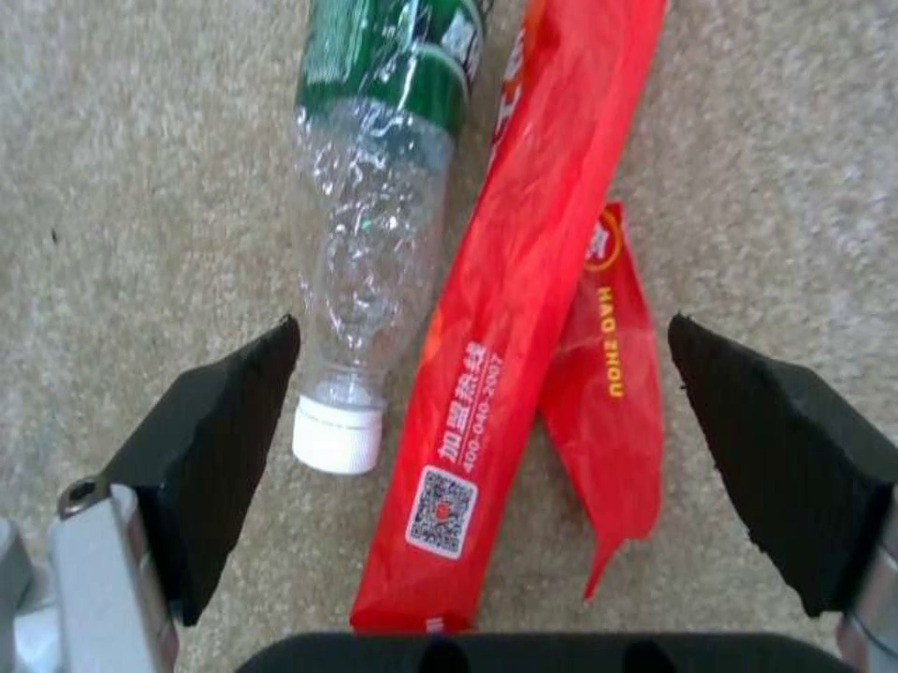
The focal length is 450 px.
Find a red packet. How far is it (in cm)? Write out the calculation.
Location: (578, 66)
Endpoints: (443, 293), (561, 331)
Apparent size = √((561 - 443)² + (331 - 293)²) = 124 px
True size ≈ 3.7 cm
Distance = focal length × true size / apparent size = 450 × 3.7 / 124 = 13.4 cm
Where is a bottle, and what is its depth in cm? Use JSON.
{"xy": [388, 68], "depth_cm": 13.4}
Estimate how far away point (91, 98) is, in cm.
22.4
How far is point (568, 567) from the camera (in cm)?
17.0
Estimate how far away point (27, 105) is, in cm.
23.3
